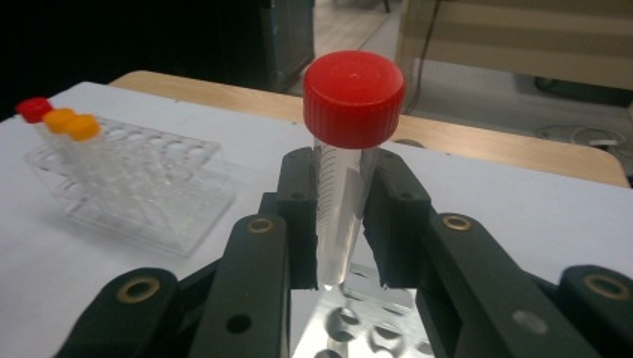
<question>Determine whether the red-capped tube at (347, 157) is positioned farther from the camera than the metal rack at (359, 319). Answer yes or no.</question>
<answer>no</answer>
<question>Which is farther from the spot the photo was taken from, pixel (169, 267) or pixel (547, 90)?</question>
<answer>pixel (547, 90)</answer>
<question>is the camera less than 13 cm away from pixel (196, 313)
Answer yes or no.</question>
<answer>yes</answer>
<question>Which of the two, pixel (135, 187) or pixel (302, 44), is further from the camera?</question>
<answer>pixel (302, 44)</answer>
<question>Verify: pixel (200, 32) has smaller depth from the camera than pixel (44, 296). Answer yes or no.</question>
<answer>no</answer>
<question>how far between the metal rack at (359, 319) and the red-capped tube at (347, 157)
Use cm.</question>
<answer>12.8 cm</answer>
